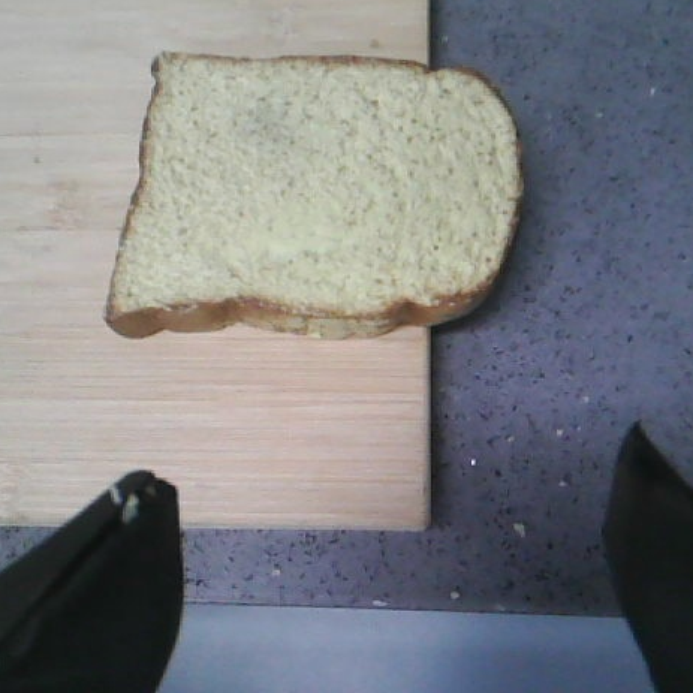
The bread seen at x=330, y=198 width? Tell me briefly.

Best guess: 139mm.

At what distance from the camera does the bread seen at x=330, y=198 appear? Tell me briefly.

Close to 265mm.

